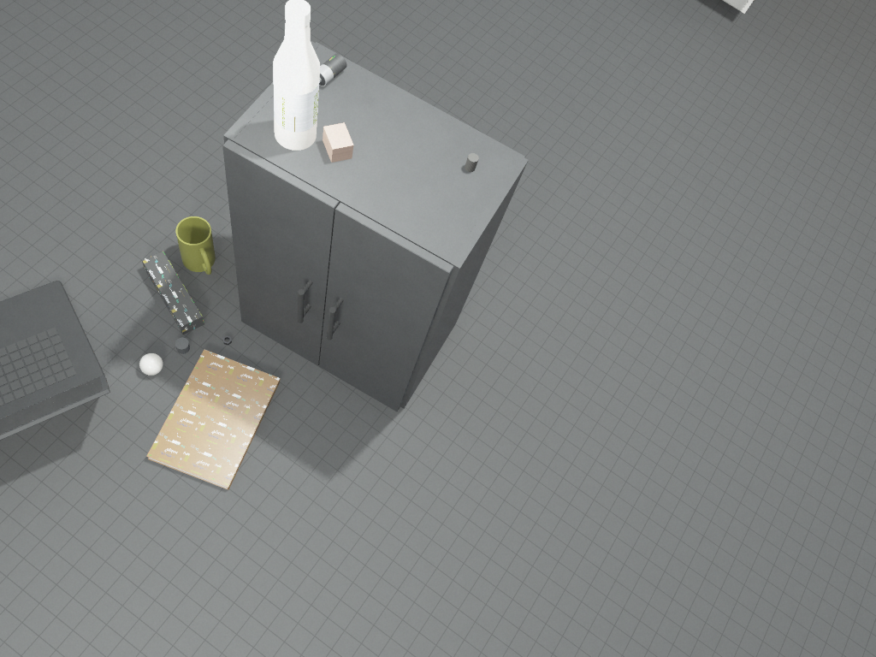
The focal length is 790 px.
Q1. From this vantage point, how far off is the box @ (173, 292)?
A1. Approx. 5.2ft

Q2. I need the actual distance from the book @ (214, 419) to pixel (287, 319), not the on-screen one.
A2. Approx. 0.8ft

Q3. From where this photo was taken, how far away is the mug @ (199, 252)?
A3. Approx. 5.2ft

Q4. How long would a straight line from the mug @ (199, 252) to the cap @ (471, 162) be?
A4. Approx. 2.3ft

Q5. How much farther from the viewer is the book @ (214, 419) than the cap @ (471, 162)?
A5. Approx. 1.2ft

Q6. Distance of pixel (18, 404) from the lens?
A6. Approx. 4.8ft

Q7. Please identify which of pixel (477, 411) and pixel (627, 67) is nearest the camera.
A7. Pixel (477, 411)

